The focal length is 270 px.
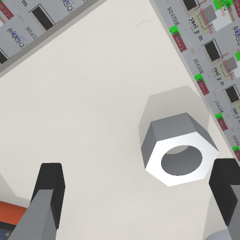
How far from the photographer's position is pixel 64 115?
16.2 centimetres

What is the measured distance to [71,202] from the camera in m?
0.21

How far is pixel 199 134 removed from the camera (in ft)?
0.49

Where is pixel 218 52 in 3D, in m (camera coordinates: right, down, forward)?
(0.333, -0.229, 0.927)

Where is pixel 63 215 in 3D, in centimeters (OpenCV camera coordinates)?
(-4.6, 7.7, 21.5)

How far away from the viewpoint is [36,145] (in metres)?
0.17

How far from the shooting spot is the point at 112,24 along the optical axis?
0.440ft

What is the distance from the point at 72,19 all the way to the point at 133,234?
0.18 metres

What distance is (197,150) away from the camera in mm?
169

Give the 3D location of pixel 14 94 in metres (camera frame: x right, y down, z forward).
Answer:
(-0.061, -0.015, 0.152)

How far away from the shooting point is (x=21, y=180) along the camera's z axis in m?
0.19

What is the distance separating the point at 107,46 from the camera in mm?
140

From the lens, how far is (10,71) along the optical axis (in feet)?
0.47
